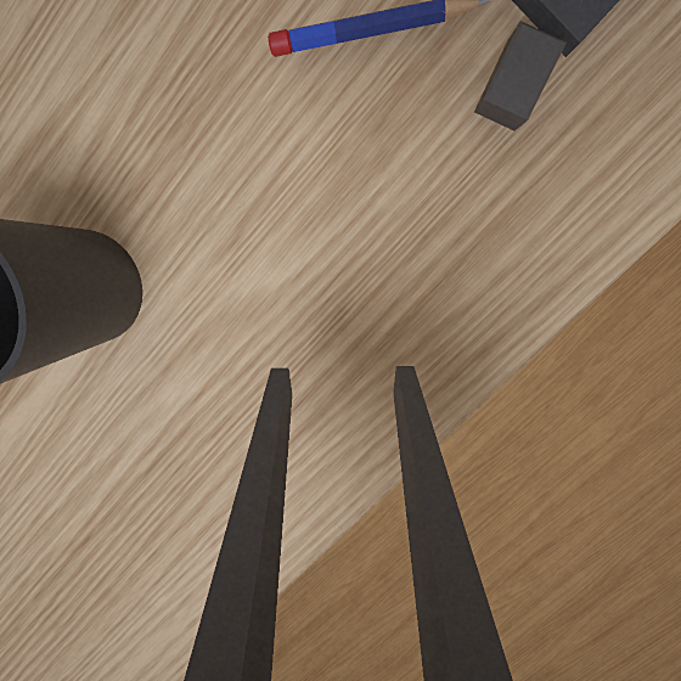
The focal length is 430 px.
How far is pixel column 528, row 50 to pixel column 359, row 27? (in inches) 2.7
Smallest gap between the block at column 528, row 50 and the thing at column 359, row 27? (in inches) 0.6
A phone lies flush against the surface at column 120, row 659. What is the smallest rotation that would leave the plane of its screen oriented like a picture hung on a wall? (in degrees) 90
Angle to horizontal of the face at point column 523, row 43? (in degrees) 0
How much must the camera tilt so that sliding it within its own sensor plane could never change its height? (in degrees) 12
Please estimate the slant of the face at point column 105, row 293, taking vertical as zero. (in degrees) 2
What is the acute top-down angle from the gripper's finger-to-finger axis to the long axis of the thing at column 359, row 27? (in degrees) 8
